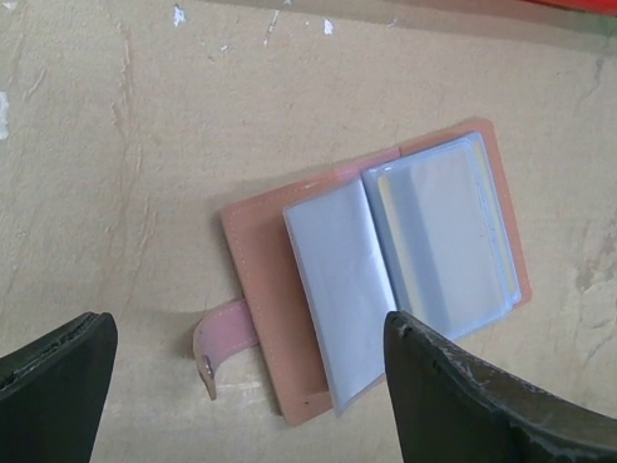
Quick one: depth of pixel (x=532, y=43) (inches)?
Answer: approximately 12.3 inches
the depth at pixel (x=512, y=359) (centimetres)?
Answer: approximately 30.8 centimetres
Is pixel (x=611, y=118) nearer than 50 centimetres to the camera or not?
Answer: yes
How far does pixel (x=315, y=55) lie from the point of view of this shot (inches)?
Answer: approximately 9.9 inches
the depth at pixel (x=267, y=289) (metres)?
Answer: approximately 0.232 metres
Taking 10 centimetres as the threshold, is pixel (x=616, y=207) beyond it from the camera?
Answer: yes
